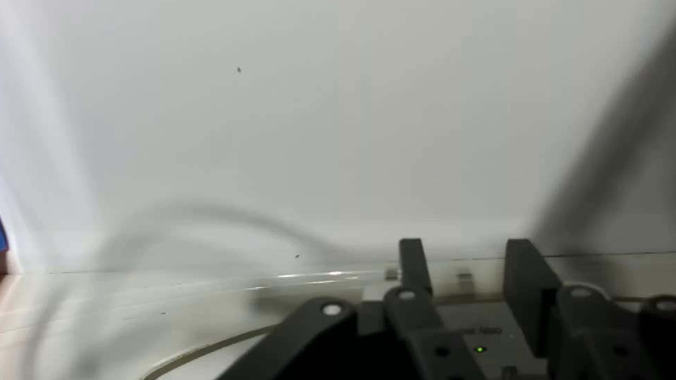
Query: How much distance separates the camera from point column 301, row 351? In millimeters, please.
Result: Around 103 millimeters
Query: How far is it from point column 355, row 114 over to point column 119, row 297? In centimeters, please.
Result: Around 15.1 centimeters
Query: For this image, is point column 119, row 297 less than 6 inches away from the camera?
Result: No
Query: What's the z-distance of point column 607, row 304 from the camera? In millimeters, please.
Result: Around 119 millimeters
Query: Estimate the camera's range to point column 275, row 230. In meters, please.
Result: Around 0.267 meters
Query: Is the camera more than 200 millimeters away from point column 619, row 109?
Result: Yes
